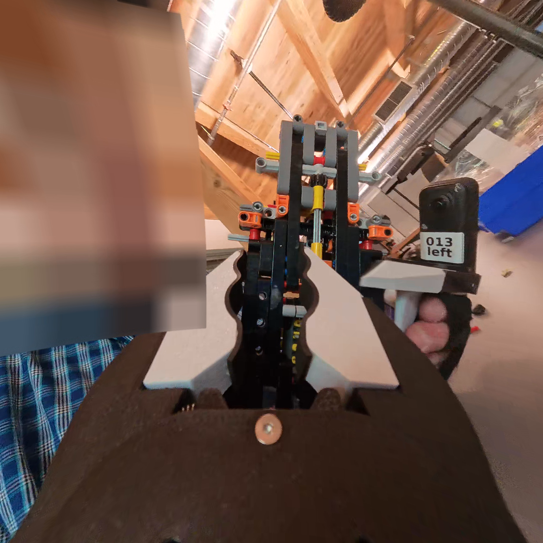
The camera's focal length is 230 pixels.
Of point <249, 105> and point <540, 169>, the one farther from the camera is point <249, 105>.
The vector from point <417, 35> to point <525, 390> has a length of 6235 millimetres.
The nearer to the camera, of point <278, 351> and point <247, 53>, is point <278, 351>.
